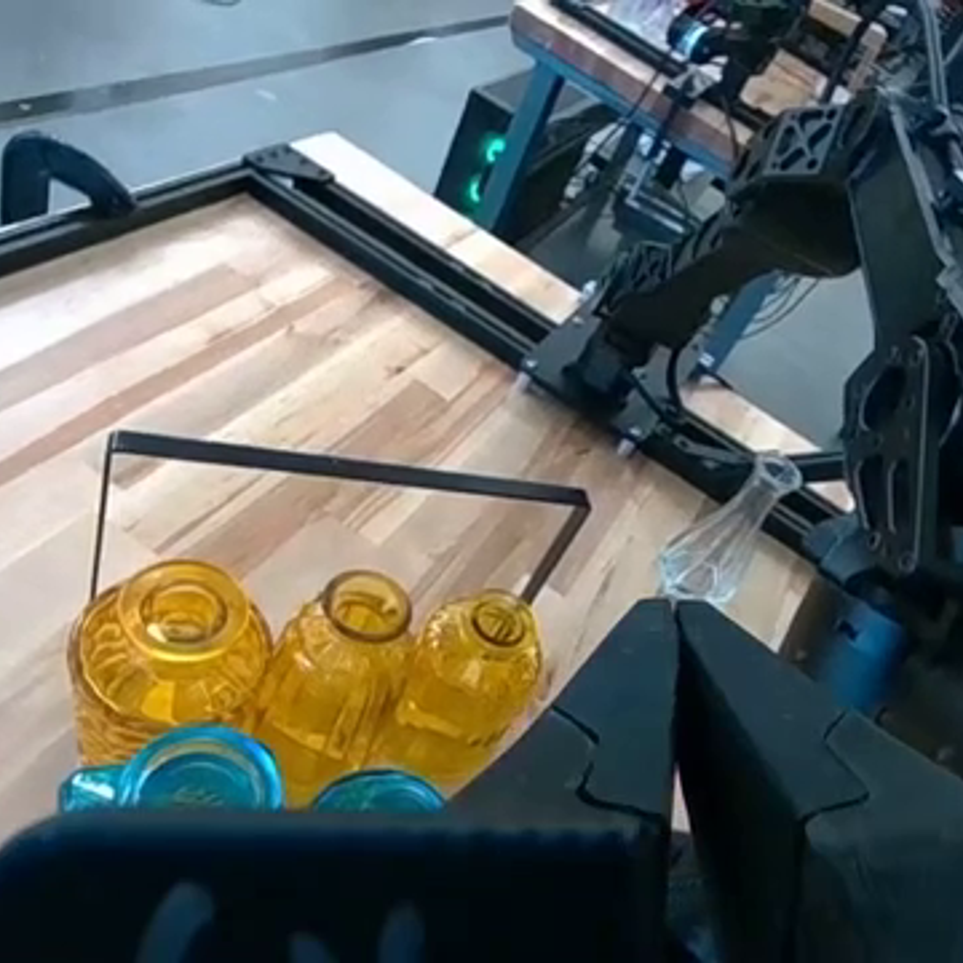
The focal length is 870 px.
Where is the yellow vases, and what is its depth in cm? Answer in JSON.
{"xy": [319, 667], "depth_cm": 34.1}
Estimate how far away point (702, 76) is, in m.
1.684
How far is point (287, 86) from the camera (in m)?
2.931
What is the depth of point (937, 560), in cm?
20.7
